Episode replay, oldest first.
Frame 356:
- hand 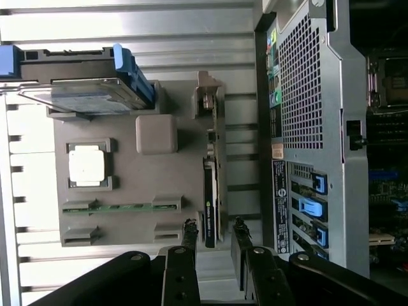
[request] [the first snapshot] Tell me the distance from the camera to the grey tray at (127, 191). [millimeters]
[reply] 322 mm.
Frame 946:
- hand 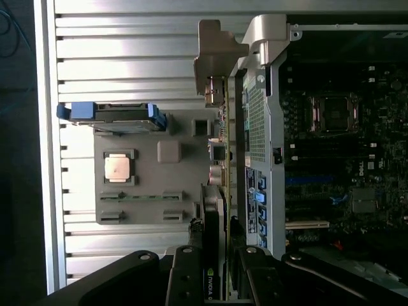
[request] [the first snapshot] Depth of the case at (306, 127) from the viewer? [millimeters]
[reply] 216 mm.
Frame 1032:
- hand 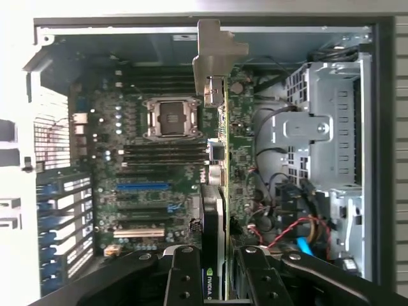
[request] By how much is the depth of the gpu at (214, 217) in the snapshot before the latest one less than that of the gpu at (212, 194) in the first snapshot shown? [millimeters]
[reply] 115 mm.
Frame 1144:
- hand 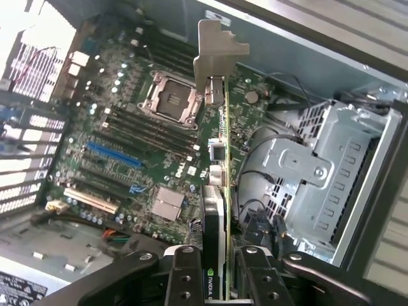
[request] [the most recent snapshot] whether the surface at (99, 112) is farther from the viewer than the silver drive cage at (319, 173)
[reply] Yes.
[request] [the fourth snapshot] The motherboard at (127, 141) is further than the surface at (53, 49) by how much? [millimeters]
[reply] 70 mm.
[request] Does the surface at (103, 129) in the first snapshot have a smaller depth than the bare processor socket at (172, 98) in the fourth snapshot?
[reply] Yes.
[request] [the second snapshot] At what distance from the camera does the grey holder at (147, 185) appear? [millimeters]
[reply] 460 mm.
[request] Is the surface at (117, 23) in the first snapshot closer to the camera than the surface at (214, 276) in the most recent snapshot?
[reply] No.
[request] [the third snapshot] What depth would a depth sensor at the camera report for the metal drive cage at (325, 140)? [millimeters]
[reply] 368 mm.
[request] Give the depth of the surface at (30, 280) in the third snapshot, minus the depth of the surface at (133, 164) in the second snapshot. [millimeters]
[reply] -168 mm.
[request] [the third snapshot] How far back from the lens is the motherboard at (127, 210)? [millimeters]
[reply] 441 mm.
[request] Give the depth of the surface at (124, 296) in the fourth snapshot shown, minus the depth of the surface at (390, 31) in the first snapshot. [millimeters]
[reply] -221 mm.
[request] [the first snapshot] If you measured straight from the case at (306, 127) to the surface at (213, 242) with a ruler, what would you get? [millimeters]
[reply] 142 mm.
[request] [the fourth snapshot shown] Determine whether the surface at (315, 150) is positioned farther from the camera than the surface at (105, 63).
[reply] No.
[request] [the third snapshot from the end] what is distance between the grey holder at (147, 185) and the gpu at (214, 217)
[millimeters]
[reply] 344 mm.
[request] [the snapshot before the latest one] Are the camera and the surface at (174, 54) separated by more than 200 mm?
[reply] Yes.
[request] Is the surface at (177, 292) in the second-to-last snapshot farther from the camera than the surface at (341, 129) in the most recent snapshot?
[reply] No.
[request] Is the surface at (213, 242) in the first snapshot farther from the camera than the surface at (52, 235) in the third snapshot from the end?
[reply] No.
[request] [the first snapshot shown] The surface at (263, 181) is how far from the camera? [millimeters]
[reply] 319 mm.
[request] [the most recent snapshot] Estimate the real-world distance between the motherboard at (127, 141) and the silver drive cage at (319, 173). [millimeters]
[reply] 286 mm.
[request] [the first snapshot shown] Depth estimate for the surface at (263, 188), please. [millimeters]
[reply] 319 mm.
